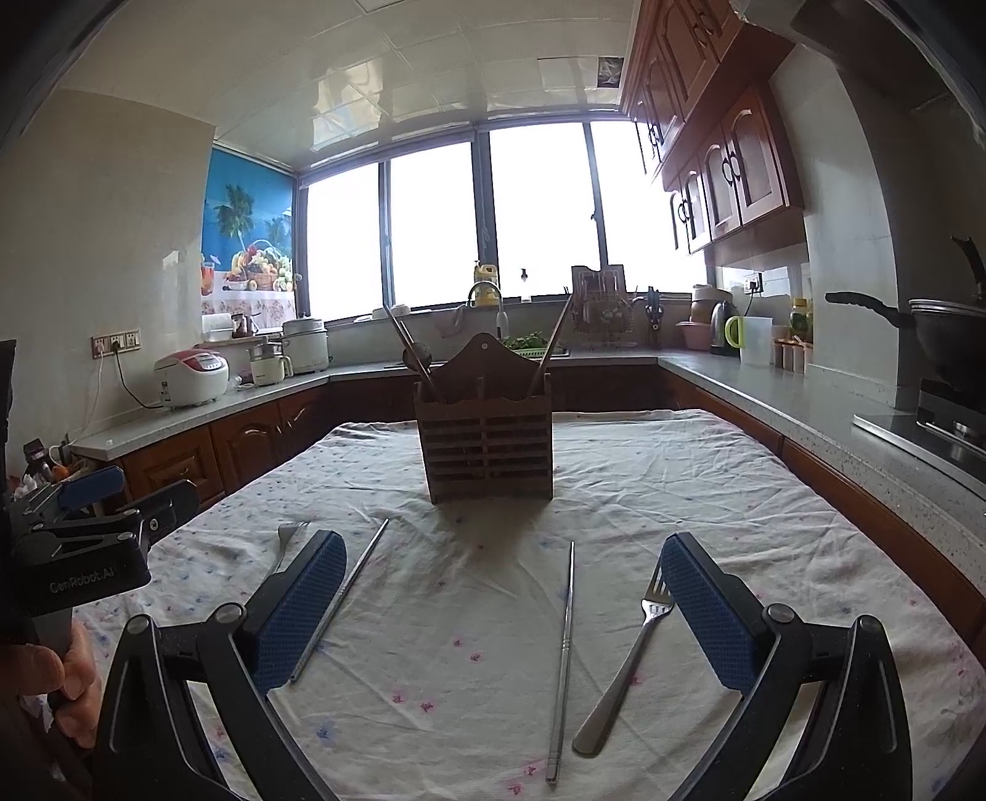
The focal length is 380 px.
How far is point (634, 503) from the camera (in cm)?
38.5
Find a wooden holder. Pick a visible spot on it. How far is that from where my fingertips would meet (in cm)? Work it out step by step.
Where the fingertips would meet: at (504, 527), depth ≈ 12.9 cm
Wooden holder: at (484, 443), depth ≈ 40.8 cm
Forward = object depth - fingertip depth = 40.8 - 12.9 = 27.9 cm
Right of the fingertips ≈ -1.9 cm
Down from the fingertips ≈ -1.4 cm
Total distance = √(forward² + right² + down²) = √(27.9² + (-1.9)² + (-1.4)²) = 28.0 cm
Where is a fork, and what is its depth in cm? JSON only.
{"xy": [590, 738], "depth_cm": 13.6}
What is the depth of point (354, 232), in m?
2.171
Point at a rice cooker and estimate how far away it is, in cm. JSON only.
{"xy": [193, 376], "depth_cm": 103.0}
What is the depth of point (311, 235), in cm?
221.4
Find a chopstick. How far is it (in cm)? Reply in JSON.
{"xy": [566, 626], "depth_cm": 22.3}
